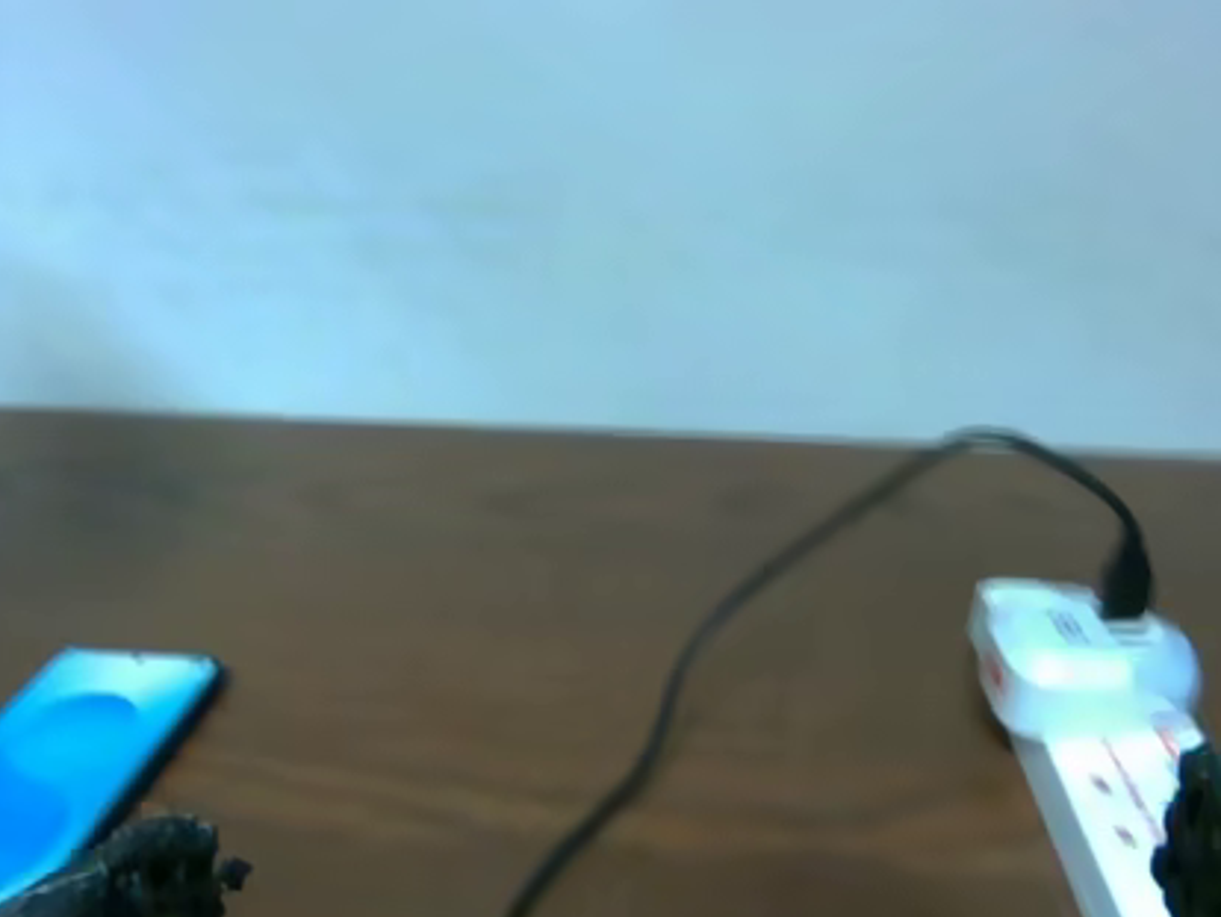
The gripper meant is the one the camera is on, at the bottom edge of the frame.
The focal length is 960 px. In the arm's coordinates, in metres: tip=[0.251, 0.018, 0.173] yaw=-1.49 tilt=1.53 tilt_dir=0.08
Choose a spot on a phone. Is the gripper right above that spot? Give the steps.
Phone: at (66, 753)
Going straight down, the gripper lands: below the image
Gap right in the image: about -0.211 m
Gap up in the image: about 0.203 m
Image right, in the arm's axes = (cos(yaw), sin(yaw)) = (cos(-1.49), sin(-1.49)) = (0.081, -0.997)
Image up, in the arm's axes = (-sin(yaw), cos(yaw)) = (0.997, 0.081)
Move = gap right * image right + gap up * image up = -0.211 * (0.081, -0.997) + 0.203 * (0.997, 0.081) = (0.185, 0.227) m
Target = tip + move = (0.251, 0.018) + (0.185, 0.227) = (0.436, 0.245) m
Length of the move = sqrt(0.185^2 + 0.227^2) = 0.293 m
Lined up (within 0.02 m)? 0.293 >= 0.02, so no
